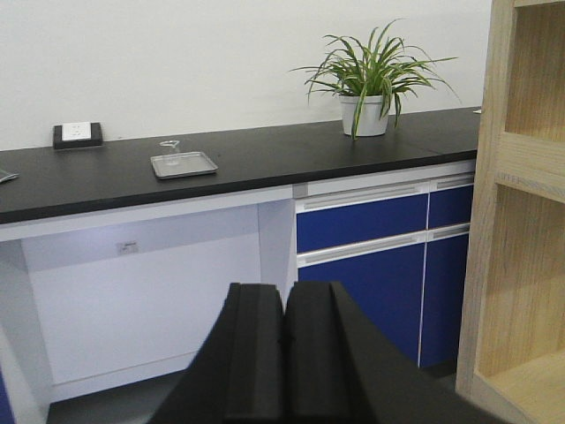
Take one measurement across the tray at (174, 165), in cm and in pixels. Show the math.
Physical size ≈ 15.0 cm
Edge pixels: (153, 168), (212, 161)
Size in pixels = √((212 - 153)² + (168 - 161)²) = 59 px
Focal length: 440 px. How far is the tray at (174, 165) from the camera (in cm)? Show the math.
Depth = focal length × physical size / size in pixels = 440 × 15.0 / 59 = 111.9 cm
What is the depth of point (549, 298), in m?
1.45
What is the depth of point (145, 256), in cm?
136.6
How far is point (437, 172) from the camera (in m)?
1.19
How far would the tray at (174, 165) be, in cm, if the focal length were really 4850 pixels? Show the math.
Depth = focal length × physical size / size in pixels = 4850 × 15.0 / 59 = 1233.1 cm
